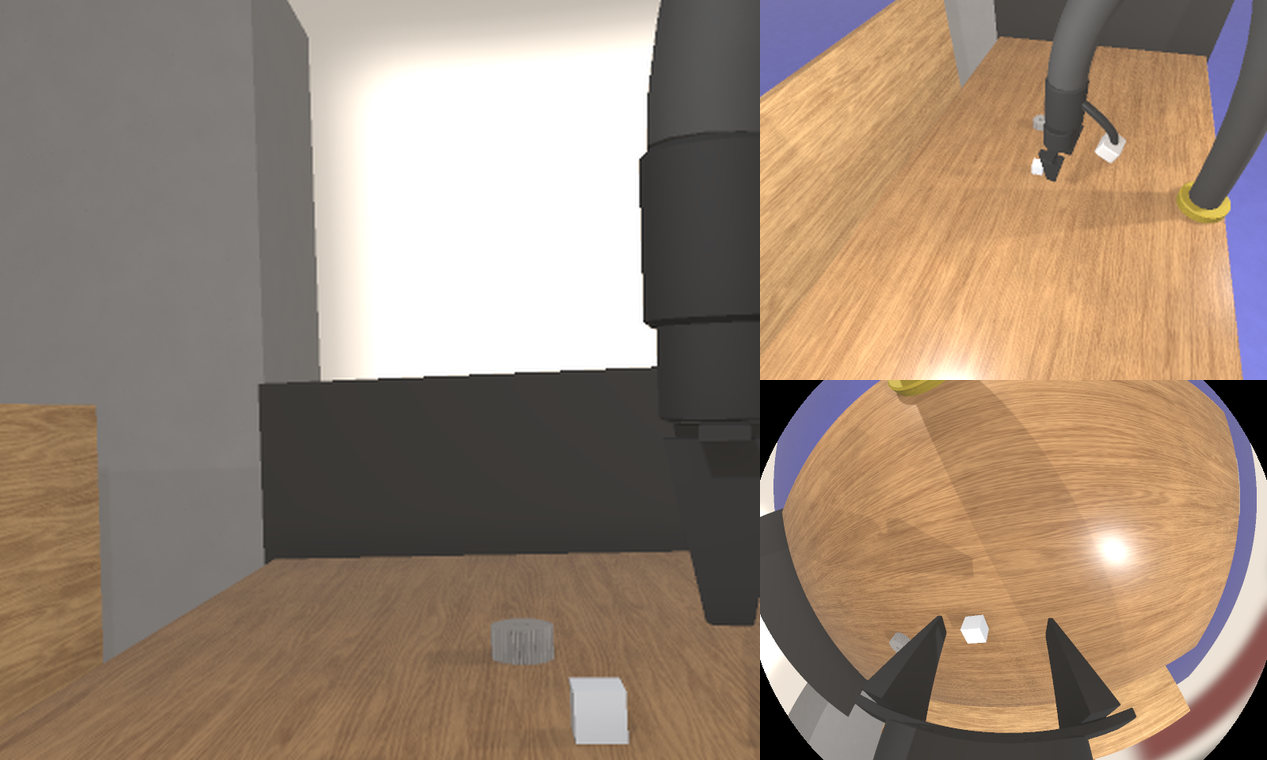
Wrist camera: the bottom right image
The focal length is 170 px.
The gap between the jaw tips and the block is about 7 centimeters.
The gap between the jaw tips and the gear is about 20 centimeters.
